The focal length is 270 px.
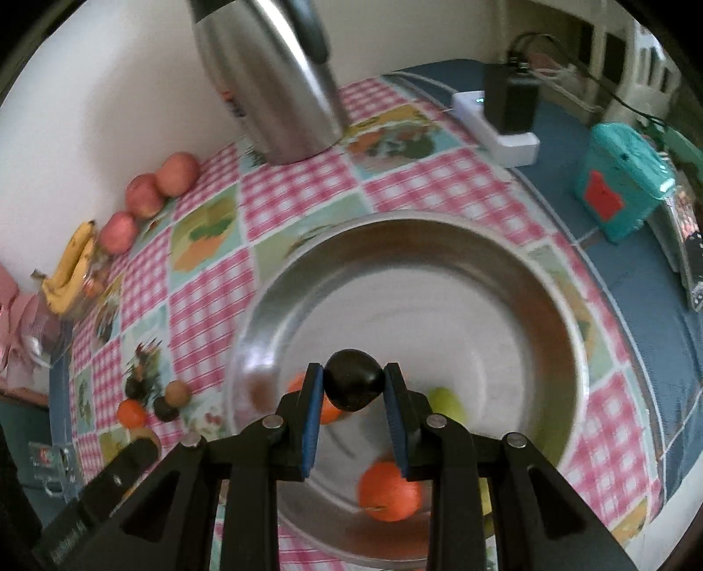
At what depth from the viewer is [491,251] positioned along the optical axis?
0.509 feet

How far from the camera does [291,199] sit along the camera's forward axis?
25.4cm

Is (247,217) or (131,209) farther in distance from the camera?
(131,209)

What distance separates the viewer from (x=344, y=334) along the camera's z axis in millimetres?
191

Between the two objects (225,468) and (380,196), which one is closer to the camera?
(225,468)

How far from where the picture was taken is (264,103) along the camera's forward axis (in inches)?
8.10

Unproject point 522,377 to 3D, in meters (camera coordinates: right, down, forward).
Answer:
(0.111, 0.048, 0.144)

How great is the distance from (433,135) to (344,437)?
0.966 ft

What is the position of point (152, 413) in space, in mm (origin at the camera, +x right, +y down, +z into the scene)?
(-215, 120, 215)

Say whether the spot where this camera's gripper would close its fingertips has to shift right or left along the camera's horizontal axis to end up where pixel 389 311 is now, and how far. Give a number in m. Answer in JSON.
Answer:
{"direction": "right", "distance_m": 0.026}

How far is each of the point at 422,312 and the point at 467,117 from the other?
22.4 cm

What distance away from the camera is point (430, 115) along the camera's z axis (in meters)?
0.25

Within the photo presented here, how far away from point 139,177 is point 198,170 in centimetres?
11.4

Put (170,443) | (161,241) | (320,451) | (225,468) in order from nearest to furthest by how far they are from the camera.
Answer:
(225,468), (320,451), (170,443), (161,241)

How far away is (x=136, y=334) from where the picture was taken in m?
0.26

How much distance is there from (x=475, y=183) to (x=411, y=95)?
7.50 inches

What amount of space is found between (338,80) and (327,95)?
0.532 feet

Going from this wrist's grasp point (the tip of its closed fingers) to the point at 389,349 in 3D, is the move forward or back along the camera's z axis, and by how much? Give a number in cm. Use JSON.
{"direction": "forward", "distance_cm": 5.1}

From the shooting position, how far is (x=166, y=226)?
1.031 feet

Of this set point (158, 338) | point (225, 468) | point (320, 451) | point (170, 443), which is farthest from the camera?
point (158, 338)

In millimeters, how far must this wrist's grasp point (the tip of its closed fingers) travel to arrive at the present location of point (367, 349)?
56

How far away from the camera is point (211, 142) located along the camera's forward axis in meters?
0.34

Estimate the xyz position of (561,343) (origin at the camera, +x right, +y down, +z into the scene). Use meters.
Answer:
(0.126, 0.025, 0.123)

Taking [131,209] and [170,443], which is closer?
[170,443]

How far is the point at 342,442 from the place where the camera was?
0.16 meters

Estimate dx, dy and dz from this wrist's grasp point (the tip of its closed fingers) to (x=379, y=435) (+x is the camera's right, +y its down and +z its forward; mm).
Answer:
(18, 51, 31)

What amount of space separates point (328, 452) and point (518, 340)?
14.8 cm
